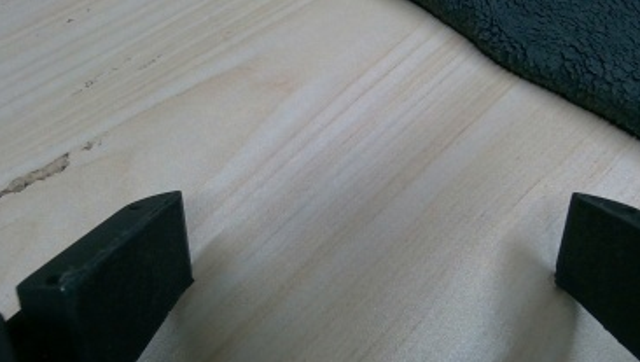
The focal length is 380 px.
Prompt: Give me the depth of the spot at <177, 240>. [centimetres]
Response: Roughly 8.0 cm from the viewpoint.

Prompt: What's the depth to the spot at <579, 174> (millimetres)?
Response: Roughly 104 mm.

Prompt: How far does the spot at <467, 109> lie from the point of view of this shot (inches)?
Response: Maybe 4.6 in.

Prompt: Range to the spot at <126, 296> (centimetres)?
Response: I'd say 6.5 cm.

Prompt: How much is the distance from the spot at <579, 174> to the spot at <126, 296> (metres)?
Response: ~0.116 m

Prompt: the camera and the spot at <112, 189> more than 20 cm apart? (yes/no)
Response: No

